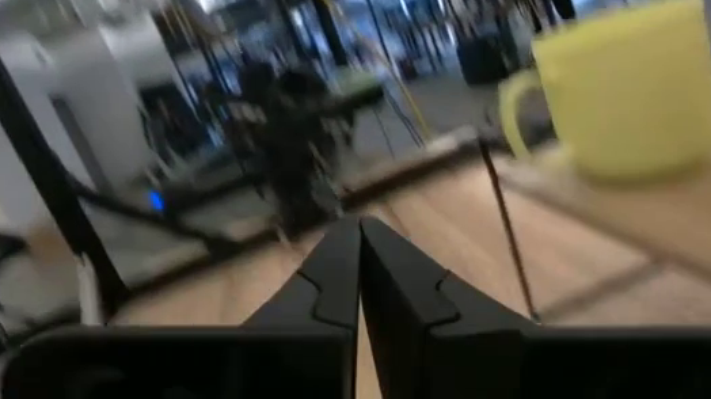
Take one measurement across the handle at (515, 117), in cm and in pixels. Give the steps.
Real size ≈ 4.8 cm
Edges: (511, 146), (522, 71)
Size in the image = √((522 - 511)² + (146 - 71)²) = 76 px
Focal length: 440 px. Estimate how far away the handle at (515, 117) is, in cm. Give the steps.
Depth = focal length · real size / size in the image = 440 · 4.8 / 76 = 27.8 cm
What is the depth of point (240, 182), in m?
1.215
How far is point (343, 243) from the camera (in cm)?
8.8
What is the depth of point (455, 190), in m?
0.713
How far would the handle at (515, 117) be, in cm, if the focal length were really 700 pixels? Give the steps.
Depth = focal length · real size / size in the image = 700 · 4.8 / 76 = 44.2 cm
